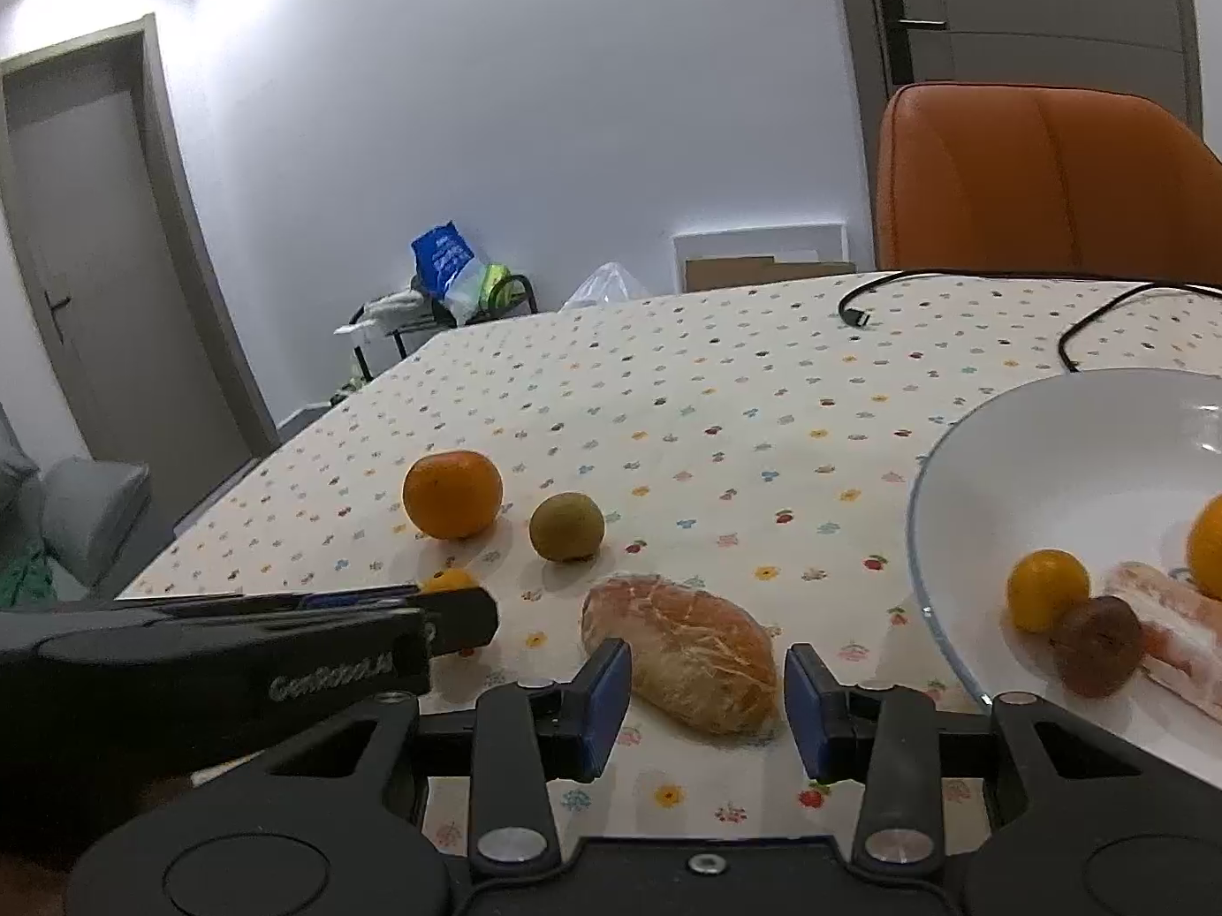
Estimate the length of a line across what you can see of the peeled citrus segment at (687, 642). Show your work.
Actual size ≈ 3.7 cm
Edges: (654, 710), (712, 593)
Size in pixels = √((712 - 654)² + (710 - 593)²) = 131 px
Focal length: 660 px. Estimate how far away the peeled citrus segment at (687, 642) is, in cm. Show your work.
Depth = focal length × actual size / size in pixels = 660 × 3.7 / 131 = 18.6 cm
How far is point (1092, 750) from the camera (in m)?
0.07
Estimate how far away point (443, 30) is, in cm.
144.8
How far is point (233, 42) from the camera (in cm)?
152.7
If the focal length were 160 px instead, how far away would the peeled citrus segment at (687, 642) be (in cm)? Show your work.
Depth = focal length × actual size / size in pixels = 160 × 3.7 / 131 = 4.5 cm
